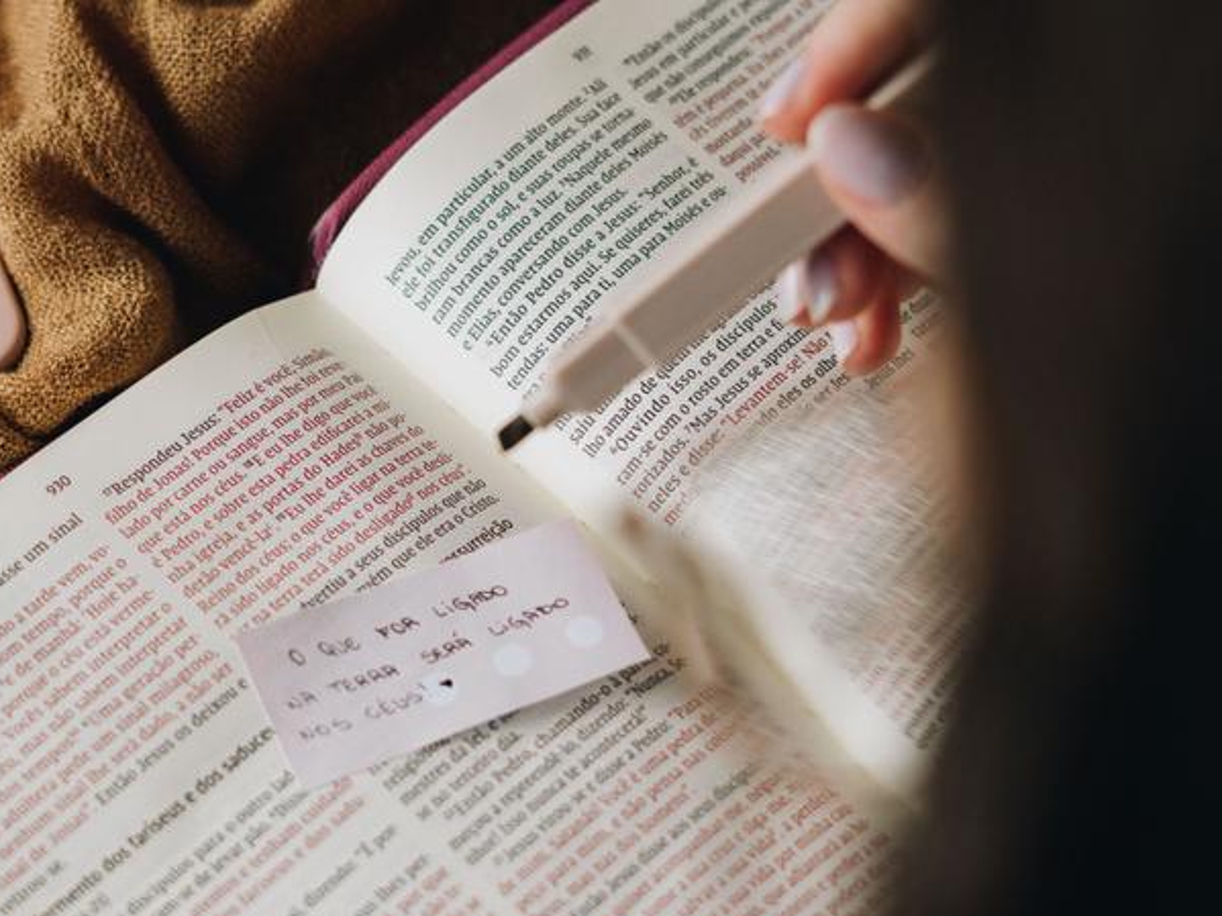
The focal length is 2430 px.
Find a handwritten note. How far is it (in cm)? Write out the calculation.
Pixel: (437, 651)
Edge pixels: (266, 708), (613, 590)
Span in pixels = √((613 - 266)² + (708 - 590)²) = 367 px
Actual span ≈ 5.6 cm
Distance from the camera = focal length × actual span / span in pixels = 2430 × 5.6 / 367 = 37.1 cm
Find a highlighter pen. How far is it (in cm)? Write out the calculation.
Pixel: (694, 284)
Edge pixels: (502, 447), (927, 68)
Span in pixels = √((927 - 502)² + (447 - 68)²) = 569 px
Actual span ≈ 7.6 cm
Distance from the camera = focal length × actual span / span in pixels = 2430 × 7.6 / 569 = 32.5 cm
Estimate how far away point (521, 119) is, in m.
0.405
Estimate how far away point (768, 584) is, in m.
0.370
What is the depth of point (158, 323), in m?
0.414
